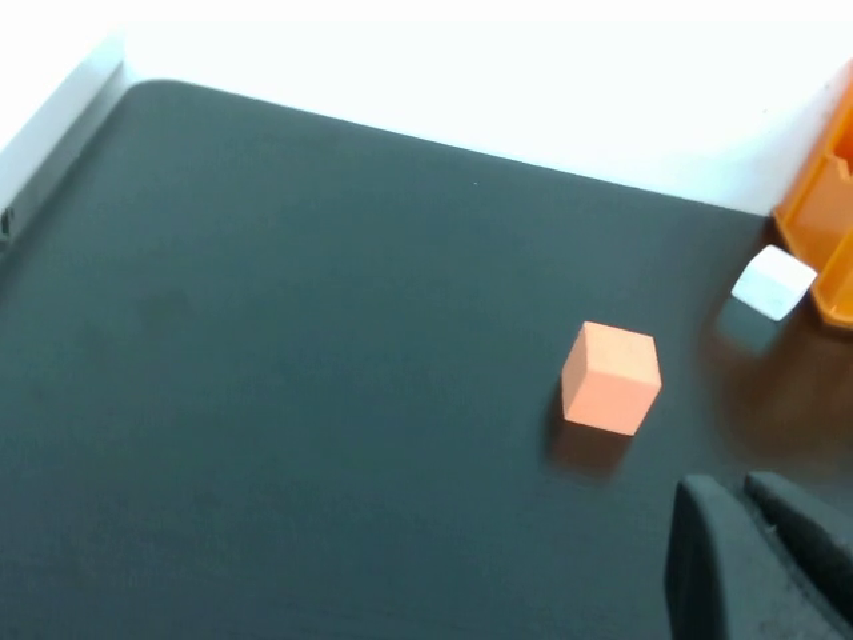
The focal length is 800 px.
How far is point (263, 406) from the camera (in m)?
0.368
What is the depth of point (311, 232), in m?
0.482
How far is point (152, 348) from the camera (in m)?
0.380
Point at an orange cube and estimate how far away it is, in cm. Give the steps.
Pixel: (612, 378)
Edge pixels: (599, 429), (624, 329)
Apparent size = √((624 − 599)² + (429 − 329)²) = 103 px
Actual size ≈ 5.2 cm
Distance = focal length × actual size ÷ apparent size = 800 × 5.2 ÷ 103 = 40.4 cm
